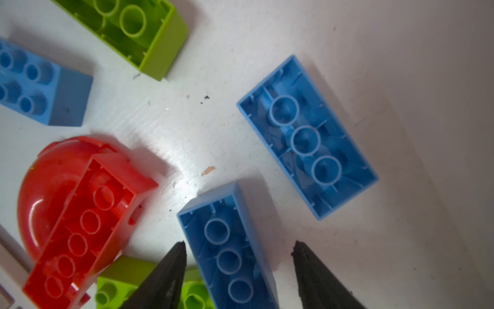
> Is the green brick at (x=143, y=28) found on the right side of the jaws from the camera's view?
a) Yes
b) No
b)
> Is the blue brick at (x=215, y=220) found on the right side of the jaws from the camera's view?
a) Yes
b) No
b)
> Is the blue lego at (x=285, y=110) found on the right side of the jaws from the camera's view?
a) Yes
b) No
a)
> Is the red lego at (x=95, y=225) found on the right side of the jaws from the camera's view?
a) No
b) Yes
a)
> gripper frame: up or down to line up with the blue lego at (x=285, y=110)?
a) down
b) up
b)
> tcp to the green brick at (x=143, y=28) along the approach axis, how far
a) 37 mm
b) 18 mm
a)
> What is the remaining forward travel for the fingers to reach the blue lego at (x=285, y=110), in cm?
2.2 cm
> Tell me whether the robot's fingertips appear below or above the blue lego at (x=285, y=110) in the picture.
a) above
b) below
b)
